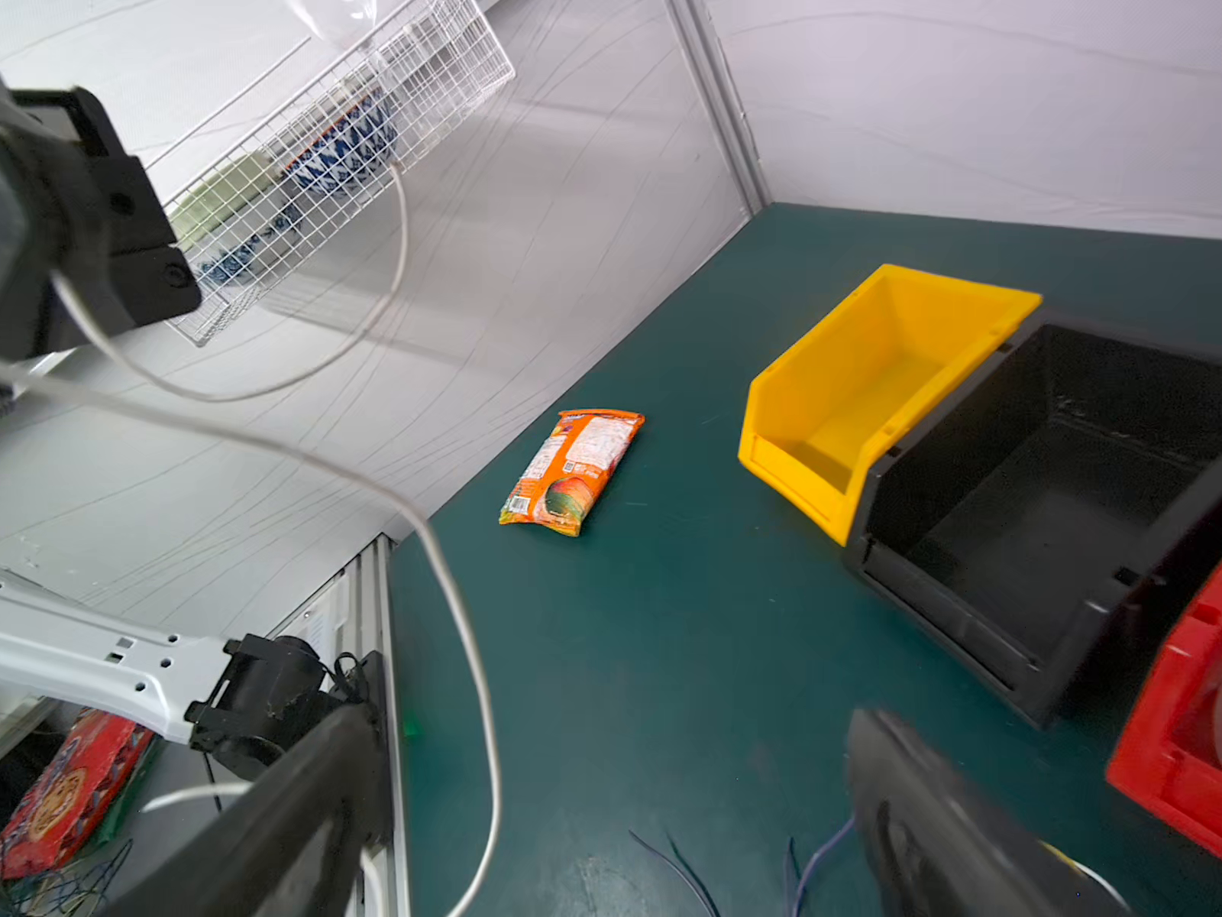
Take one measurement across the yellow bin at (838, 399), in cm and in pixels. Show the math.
True size ~ 19.2 cm
Edge pixels: (777, 489), (949, 278)
Size in the image = sqrt((949 - 777)**2 + (489 - 278)**2) = 272 px
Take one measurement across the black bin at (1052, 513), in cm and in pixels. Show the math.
True size ~ 18.9 cm
Edge pixels: (951, 650), (1162, 347)
Size in the image = sqrt((1162 - 951)**2 + (650 - 347)**2) = 369 px
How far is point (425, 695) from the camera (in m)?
0.492
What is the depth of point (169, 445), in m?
0.609
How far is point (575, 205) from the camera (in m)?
0.683
